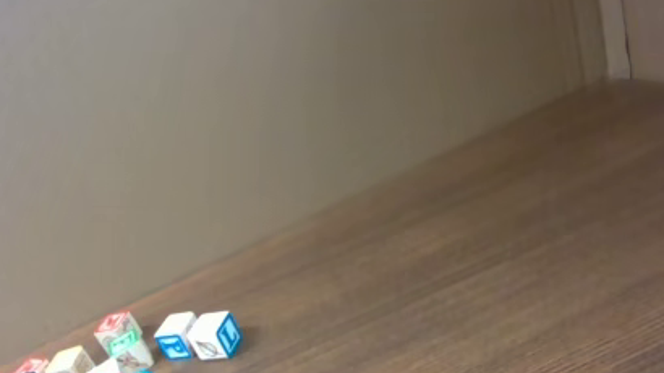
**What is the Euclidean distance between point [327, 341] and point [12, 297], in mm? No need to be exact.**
Around 400 millimetres.

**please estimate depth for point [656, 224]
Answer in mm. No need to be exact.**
Around 414 millimetres.

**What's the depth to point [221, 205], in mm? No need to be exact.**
Around 619 millimetres.

